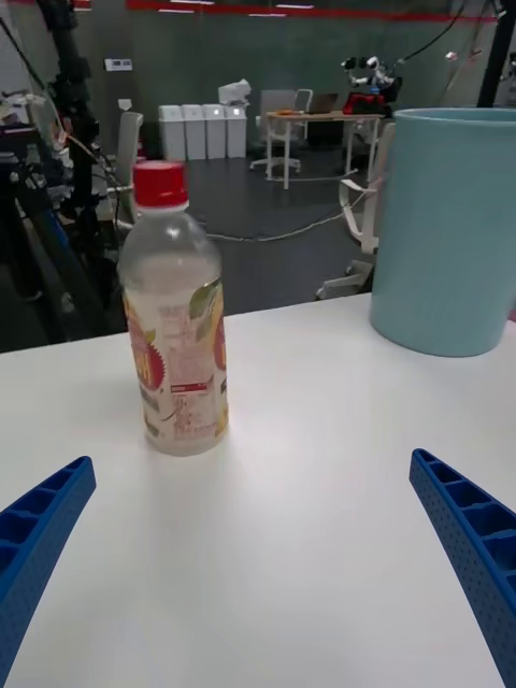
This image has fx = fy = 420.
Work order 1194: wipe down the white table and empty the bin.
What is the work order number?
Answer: The work order number is 1194.
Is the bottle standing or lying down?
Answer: Standing upright
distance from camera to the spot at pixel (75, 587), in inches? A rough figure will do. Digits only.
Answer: 9
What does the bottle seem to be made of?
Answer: Clear plastic
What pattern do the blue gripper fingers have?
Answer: A ribbed pattern with hollow gaps
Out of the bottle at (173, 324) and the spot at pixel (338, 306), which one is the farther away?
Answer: spot at pixel (338, 306)
